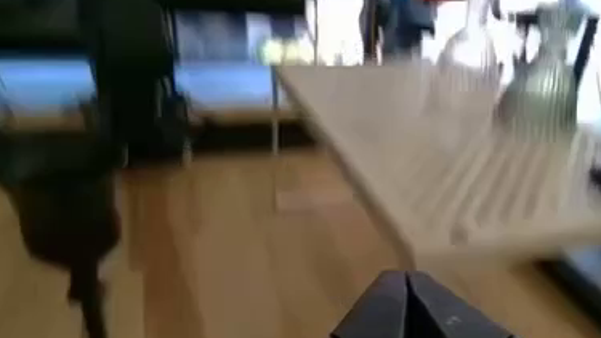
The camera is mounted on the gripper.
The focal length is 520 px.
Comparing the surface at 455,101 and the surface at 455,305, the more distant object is the surface at 455,101.
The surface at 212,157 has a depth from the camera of 0.675 meters.
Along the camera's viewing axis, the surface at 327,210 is 0.570 meters out.
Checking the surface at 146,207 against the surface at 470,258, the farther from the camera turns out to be the surface at 146,207.
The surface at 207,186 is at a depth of 0.606 meters.
